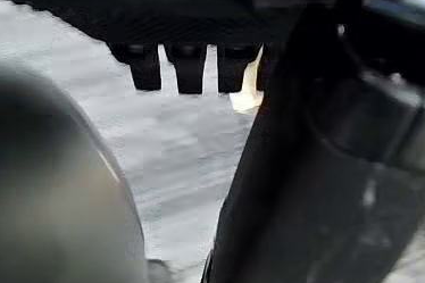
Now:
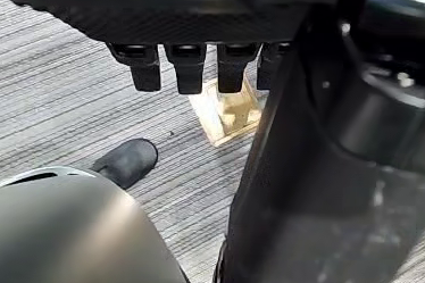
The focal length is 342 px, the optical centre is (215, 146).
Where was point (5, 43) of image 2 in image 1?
out of view
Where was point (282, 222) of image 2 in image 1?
on the gripper
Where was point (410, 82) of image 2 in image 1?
on the gripper
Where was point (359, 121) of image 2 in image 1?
on the gripper
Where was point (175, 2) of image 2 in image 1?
on the gripper
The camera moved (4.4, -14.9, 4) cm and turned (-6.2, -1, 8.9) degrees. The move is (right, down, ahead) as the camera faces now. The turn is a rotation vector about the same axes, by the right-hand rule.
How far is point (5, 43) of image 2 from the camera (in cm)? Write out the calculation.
Same point in image 1: out of view, so can't triangulate
Depth ≈ 53.6 cm
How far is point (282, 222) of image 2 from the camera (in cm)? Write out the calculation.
Same point in image 1: it moves with the camera, so can't triangulate
Depth ≈ 6.3 cm
